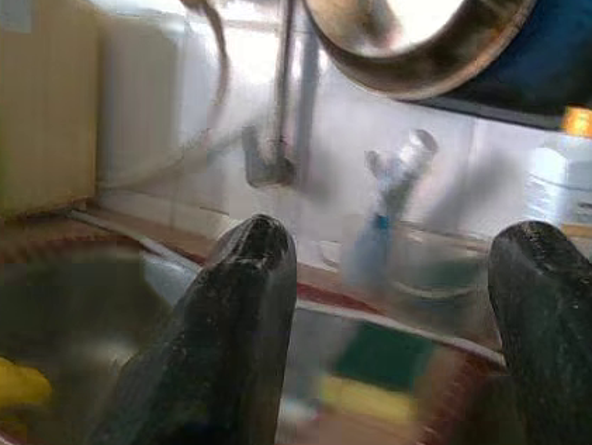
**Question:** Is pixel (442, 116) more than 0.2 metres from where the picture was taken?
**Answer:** yes

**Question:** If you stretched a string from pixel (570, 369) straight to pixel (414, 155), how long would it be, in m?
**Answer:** approx 0.468 metres

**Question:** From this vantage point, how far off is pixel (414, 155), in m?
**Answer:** 0.521 metres or so.

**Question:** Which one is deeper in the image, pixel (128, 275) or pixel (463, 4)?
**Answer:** Pixel (128, 275), by depth.

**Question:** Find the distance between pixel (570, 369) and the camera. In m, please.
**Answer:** 0.067 metres from the camera.

